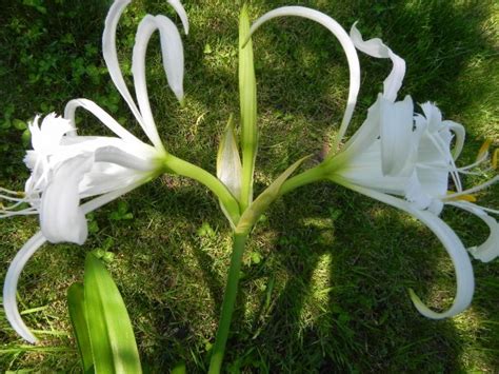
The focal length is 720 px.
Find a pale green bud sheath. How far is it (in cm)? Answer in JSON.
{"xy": [247, 109], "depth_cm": 36.7}
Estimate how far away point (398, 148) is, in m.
0.291
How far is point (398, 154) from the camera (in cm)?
29.1
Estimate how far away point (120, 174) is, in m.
0.343
